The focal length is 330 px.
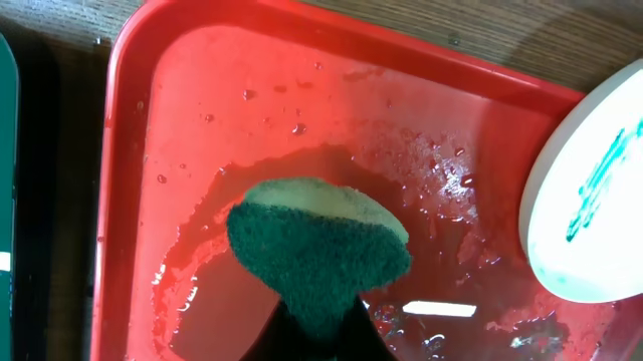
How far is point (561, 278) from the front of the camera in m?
0.238

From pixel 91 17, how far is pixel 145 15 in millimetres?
35

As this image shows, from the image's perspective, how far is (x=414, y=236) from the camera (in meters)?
0.211

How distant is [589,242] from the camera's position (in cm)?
23.5

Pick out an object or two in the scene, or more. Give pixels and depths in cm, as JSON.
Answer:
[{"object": "smeared white plate", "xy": [593, 201], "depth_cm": 22.1}, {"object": "red tray", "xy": [201, 100], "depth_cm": 16.1}, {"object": "green sponge", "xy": [316, 250], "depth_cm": 7.5}]

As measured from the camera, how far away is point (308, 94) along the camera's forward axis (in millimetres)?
171

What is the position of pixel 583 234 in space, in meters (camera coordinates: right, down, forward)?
(0.187, 0.038, 0.231)

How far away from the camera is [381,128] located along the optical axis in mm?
185

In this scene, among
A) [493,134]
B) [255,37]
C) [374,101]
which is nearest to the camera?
[255,37]

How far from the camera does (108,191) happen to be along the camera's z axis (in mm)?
149

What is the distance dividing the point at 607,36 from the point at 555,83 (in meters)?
0.042

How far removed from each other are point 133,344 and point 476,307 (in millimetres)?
234

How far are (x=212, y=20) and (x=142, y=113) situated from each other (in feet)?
0.182

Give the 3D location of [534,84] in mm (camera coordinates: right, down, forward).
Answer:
(121, -55, 184)

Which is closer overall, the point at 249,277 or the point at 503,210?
the point at 249,277

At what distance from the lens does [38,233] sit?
14.6 centimetres

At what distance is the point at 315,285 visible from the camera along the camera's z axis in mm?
75

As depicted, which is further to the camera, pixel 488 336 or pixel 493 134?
pixel 488 336
